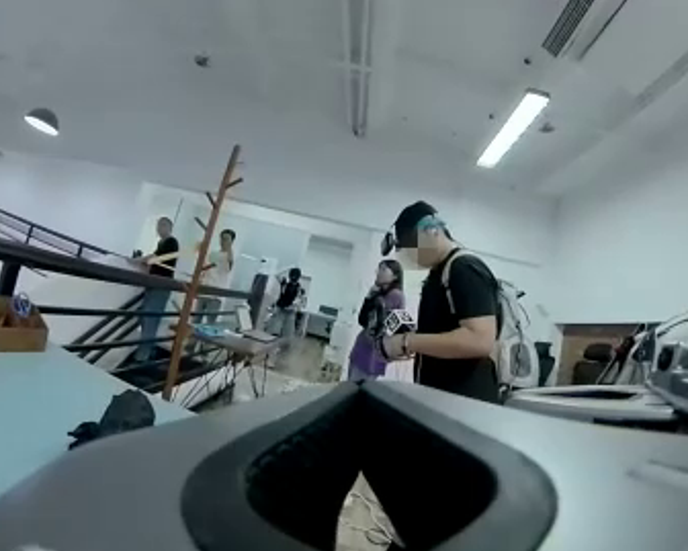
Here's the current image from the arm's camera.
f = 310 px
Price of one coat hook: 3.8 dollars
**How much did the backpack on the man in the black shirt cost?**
The photo can't tell me what the backpack cost.

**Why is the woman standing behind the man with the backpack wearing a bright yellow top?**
Her top isn't yellow; it's purple.

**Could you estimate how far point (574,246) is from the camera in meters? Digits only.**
3.34

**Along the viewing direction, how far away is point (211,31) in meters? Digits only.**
2.61

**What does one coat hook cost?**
3.8 dollars

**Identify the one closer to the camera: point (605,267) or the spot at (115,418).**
spot at (115,418)

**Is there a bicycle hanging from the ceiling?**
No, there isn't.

